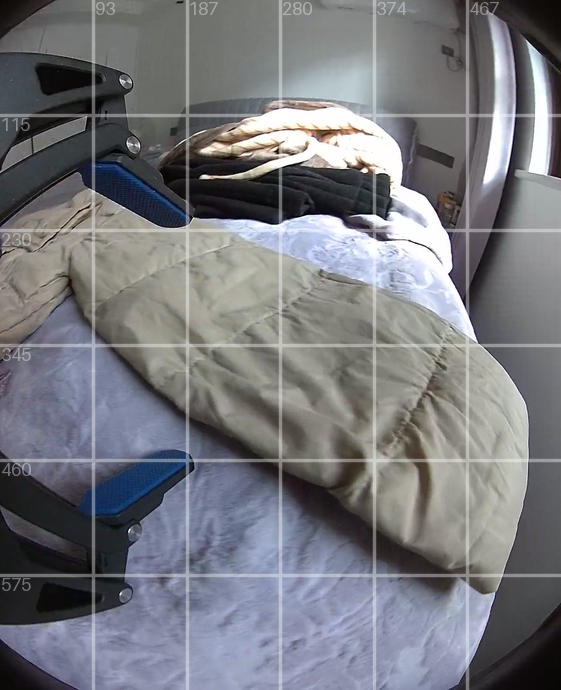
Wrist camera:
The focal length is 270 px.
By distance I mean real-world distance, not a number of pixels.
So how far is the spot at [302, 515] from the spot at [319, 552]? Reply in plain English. Straight-line distance, the spot at [302, 515] to the spot at [319, 552]: 19 mm.
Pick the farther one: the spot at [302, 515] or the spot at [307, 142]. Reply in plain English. Of the spot at [302, 515] and the spot at [307, 142], the more distant from the viewpoint is the spot at [307, 142].
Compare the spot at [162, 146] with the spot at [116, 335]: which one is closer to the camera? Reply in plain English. Comparing how far the spot at [162, 146] and the spot at [116, 335] are from the camera, the nearer is the spot at [116, 335].
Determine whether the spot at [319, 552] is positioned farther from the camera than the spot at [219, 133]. Nope
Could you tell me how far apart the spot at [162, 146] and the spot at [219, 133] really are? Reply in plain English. The spot at [219, 133] lies at a distance from the spot at [162, 146] of about 1956 mm.
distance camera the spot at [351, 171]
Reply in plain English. Along the camera's viewing axis, the spot at [351, 171] is 371 mm out.
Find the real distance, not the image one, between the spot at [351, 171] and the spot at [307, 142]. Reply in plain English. The direct distance between the spot at [351, 171] and the spot at [307, 142] works out to 103 mm.
